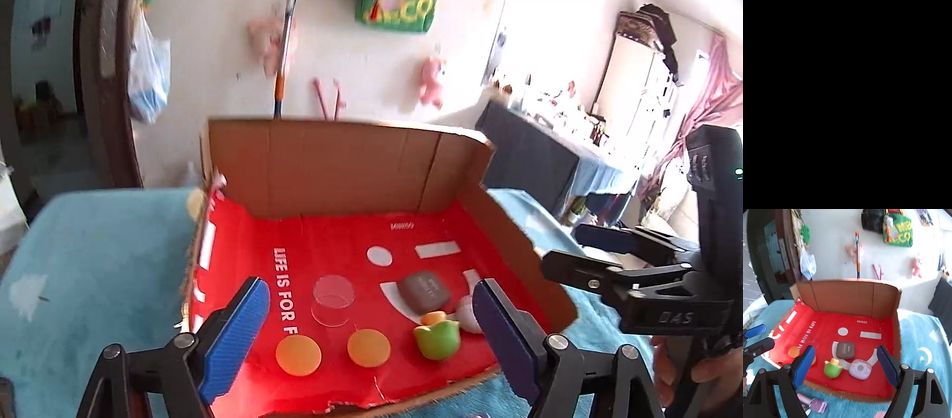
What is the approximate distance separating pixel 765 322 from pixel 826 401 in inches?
18.30

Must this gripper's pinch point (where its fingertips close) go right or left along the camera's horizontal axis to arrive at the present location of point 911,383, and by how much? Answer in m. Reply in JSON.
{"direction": "right", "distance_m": 0.048}

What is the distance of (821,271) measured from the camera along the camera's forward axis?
1.26m

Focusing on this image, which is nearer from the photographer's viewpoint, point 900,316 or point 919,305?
point 900,316

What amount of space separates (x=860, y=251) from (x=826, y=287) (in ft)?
2.81

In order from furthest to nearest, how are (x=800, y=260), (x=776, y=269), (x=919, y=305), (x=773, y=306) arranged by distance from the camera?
(x=776, y=269) → (x=919, y=305) → (x=800, y=260) → (x=773, y=306)

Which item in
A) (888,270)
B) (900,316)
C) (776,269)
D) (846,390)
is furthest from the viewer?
(776,269)

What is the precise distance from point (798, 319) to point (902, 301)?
1.31 metres

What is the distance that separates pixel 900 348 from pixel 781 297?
261.0 centimetres

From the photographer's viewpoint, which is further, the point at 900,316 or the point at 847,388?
the point at 900,316

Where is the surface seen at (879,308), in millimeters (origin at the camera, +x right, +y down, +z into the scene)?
(103, -16, 303)

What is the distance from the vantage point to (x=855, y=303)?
1.043 feet

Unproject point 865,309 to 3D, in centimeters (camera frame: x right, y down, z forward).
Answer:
(5.9, -1.5, 32.2)

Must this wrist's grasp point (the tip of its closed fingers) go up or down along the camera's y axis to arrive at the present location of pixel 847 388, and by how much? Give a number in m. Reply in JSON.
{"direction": "down", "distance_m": 0.122}

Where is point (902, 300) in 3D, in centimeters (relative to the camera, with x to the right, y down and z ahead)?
(76.8, -19.0, 121.9)

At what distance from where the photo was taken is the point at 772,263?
10.236ft

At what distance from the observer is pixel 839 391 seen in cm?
16.4

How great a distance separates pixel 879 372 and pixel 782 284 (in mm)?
4307

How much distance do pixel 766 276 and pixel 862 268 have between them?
1.96m

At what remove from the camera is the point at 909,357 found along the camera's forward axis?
217 millimetres

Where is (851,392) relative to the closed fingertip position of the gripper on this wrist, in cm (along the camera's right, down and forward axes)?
(1.2, 12.7, 3.7)

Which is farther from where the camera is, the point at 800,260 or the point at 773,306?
the point at 800,260

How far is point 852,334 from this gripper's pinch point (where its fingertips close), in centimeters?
17.3

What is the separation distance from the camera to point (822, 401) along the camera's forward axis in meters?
0.14

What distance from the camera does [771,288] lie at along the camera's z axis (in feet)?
5.48

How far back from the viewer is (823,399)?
0.16 metres

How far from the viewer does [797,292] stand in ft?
1.11
